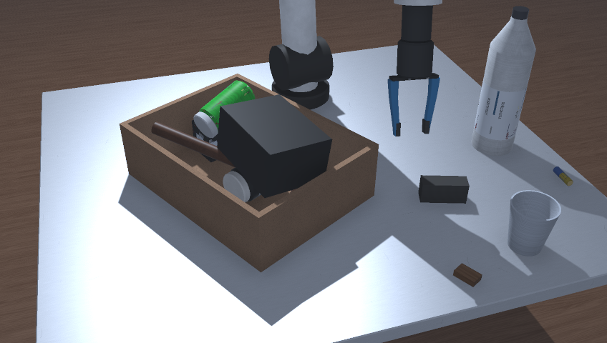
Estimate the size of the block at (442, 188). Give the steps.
Real size ~ 9.4 cm
Endpoints: (419, 188), (468, 189)
Apparent size = sqrt((468 - 419)**2 + (189 - 188)**2) = 49 px
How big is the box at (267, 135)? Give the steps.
Real size ~ 19.6 cm
Endpoints: (236, 102), (309, 180)
Apparent size = sqrt((309 - 236)**2 + (180 - 102)**2) = 107 px
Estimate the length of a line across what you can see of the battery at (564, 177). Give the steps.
Real size ~ 5.0 cm
Endpoints: (554, 167), (571, 184)
Apparent size = sqrt((571 - 554)**2 + (184 - 167)**2) = 24 px
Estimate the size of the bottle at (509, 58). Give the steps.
Real size ~ 31.6 cm
Endpoints: (489, 154), (521, 7)
Apparent size = sqrt((521 - 489)**2 + (154 - 7)**2) = 150 px
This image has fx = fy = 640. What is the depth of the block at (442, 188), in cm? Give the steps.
Distance from the camera = focal length * real size / apparent size = 640 * 9.4 / 49 = 122.8 cm
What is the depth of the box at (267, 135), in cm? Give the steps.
Distance from the camera = focal length * real size / apparent size = 640 * 19.6 / 107 = 117.2 cm
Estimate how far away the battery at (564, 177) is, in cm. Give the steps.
Distance from the camera = focal length * real size / apparent size = 640 * 5.0 / 24 = 133.3 cm
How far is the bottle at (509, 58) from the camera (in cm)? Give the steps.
Distance from the camera = focal length * real size / apparent size = 640 * 31.6 / 150 = 134.8 cm
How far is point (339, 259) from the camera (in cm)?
110.7
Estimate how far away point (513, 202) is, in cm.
111.3
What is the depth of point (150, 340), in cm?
96.3
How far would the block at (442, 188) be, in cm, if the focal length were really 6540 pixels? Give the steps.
Distance from the camera = focal length * real size / apparent size = 6540 * 9.4 / 49 = 1254.6 cm
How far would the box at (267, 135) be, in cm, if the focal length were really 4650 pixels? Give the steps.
Distance from the camera = focal length * real size / apparent size = 4650 * 19.6 / 107 = 851.8 cm
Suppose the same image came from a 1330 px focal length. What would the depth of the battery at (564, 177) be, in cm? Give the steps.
Distance from the camera = focal length * real size / apparent size = 1330 * 5.0 / 24 = 277.1 cm
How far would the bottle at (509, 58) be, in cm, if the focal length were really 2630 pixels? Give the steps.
Distance from the camera = focal length * real size / apparent size = 2630 * 31.6 / 150 = 554.1 cm
